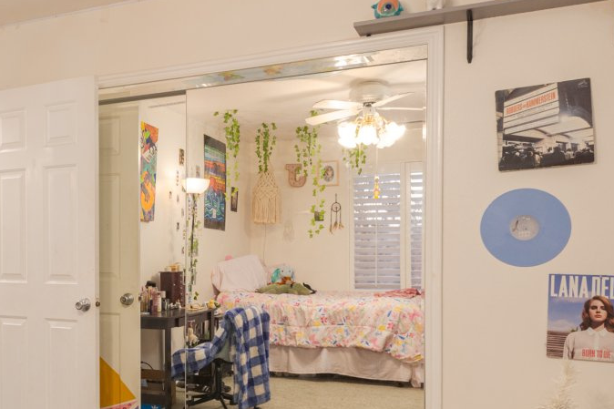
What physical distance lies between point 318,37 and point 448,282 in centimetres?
121

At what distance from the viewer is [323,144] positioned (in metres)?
5.29

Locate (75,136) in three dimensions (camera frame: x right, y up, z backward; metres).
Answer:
(-1.18, 0.36, -3.48)

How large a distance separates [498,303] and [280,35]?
4.93 ft

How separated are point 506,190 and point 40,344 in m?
2.29

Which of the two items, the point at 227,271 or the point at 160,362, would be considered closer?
the point at 160,362

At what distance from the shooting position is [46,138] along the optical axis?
3532 millimetres

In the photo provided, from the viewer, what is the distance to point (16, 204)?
11.7 ft

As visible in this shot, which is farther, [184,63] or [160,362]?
[160,362]

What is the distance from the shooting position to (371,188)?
4.96 metres

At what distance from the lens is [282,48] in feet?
11.1

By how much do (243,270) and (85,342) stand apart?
203 cm

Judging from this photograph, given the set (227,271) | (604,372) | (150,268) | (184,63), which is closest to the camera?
(604,372)

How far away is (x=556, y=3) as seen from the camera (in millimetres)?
3067

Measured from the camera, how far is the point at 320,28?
3338 millimetres

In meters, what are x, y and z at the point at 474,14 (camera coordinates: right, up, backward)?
(0.62, 0.75, -3.13)

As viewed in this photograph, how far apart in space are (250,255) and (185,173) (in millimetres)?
1178

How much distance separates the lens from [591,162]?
302 cm

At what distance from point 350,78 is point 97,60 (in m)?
1.61

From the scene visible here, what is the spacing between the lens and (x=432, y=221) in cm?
317

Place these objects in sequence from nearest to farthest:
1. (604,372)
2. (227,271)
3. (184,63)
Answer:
(604,372), (184,63), (227,271)

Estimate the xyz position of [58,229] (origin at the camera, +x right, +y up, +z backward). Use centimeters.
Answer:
(-127, -12, -346)

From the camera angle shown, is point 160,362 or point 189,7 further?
point 160,362
